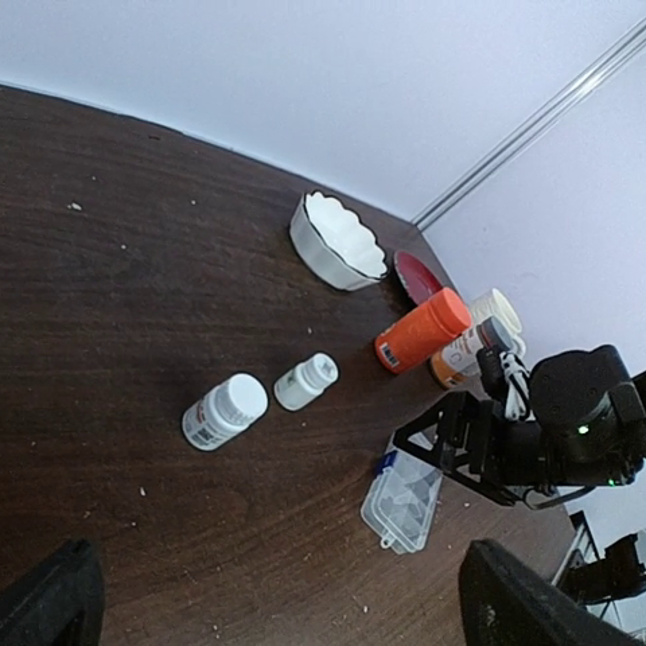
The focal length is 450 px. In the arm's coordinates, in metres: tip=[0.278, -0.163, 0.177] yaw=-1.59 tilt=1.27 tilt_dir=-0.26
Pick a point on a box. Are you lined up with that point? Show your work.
Box: at (408, 499)
Spot straight below the gripper: (89, 617)
Error right in the picture ≈ 0.252 m
Error up in the picture ≈ 0.130 m
Picture right, in the arm's axes = (cos(yaw), sin(yaw)) = (cos(-1.59), sin(-1.59)) = (-0.019, -1.000)
Picture up, in the arm's axes = (-sin(yaw), cos(yaw)) = (1.000, -0.019)
Move = error right * picture right + error up * picture up = 0.252 * (-0.019, -1.000) + 0.130 * (1.000, -0.019) = (0.125, -0.254) m
Goal = tip + move = (0.278, -0.163) + (0.125, -0.254) = (0.403, -0.417) m
Distance to move = sqrt(0.125^2 + (-0.254)^2) = 0.283 m
Lined up (within 0.02 m)? 0.283 >= 0.02, so no
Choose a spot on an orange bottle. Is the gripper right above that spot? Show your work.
Orange bottle: at (421, 330)
Spot straight below the gripper: (89, 617)
Error right in the picture ≈ 0.259 m
Error up in the picture ≈ 0.307 m
Picture right, in the arm's axes = (cos(yaw), sin(yaw)) = (cos(-1.59), sin(-1.59)) = (-0.019, -1.000)
Picture up, in the arm's axes = (-sin(yaw), cos(yaw)) = (1.000, -0.019)
Move = error right * picture right + error up * picture up = 0.259 * (-0.019, -1.000) + 0.307 * (1.000, -0.019) = (0.302, -0.265) m
Goal = tip + move = (0.278, -0.163) + (0.302, -0.265) = (0.580, -0.428) m
Distance to move = sqrt(0.302^2 + (-0.265)^2) = 0.402 m
Lined up (within 0.02 m)? 0.402 >= 0.02, so no
